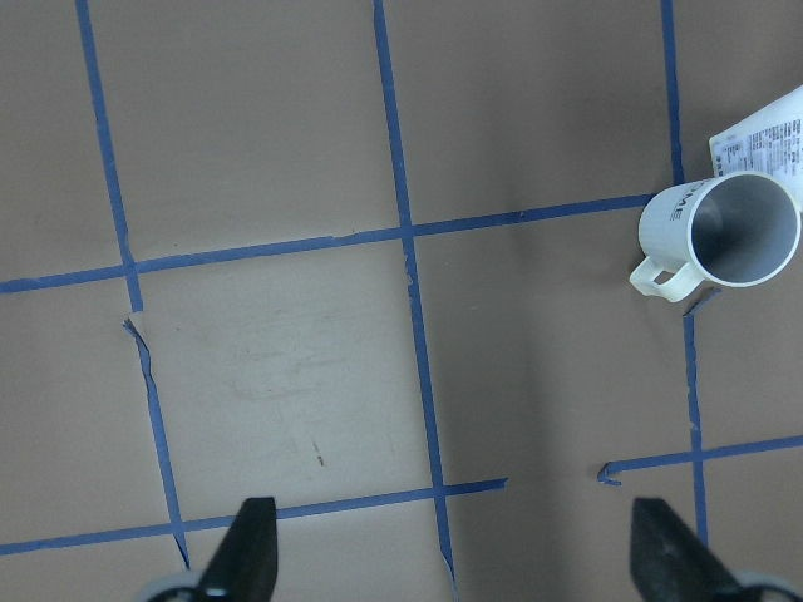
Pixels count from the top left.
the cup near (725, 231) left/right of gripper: right
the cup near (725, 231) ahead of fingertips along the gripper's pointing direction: 0.351 meters
